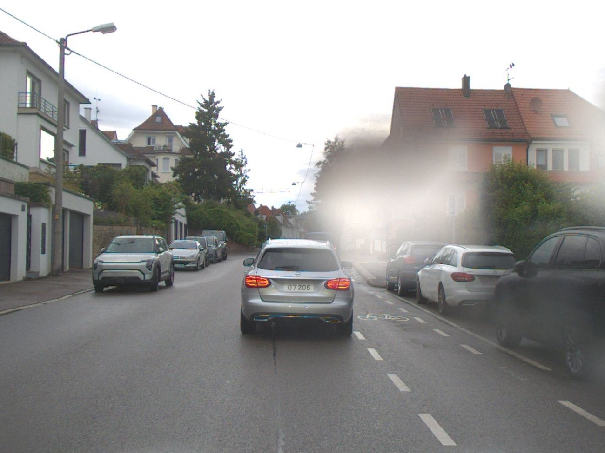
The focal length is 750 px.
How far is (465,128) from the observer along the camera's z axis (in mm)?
56517

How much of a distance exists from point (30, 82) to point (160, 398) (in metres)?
39.8

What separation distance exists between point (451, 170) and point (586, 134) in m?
10.6

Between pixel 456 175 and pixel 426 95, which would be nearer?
pixel 456 175

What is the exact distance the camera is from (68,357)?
9.99 metres

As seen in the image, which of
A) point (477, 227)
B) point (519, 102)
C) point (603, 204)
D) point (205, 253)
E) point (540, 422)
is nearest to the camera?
point (540, 422)

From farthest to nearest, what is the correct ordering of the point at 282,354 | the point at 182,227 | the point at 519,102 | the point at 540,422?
the point at 182,227, the point at 519,102, the point at 282,354, the point at 540,422

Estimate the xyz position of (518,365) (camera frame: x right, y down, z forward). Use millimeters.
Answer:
(2692, 1658, 9338)

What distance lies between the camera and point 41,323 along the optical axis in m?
14.0

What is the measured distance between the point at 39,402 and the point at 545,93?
58.2 metres

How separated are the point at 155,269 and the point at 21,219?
204 inches

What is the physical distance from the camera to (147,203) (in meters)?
45.7

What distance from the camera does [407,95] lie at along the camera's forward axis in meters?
59.2

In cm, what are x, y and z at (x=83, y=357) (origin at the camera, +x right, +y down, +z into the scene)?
(-285, 163, 978)

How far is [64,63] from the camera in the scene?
2706cm

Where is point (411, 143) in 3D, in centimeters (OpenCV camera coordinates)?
(808, -584, 5567)

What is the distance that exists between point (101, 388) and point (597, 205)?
12687 mm

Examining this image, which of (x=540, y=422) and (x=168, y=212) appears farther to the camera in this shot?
(x=168, y=212)

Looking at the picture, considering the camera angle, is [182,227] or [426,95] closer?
[426,95]

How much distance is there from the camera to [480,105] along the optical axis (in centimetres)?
5849

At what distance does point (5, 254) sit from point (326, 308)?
15.4 metres

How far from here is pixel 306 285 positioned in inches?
425

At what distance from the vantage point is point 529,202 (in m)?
21.5
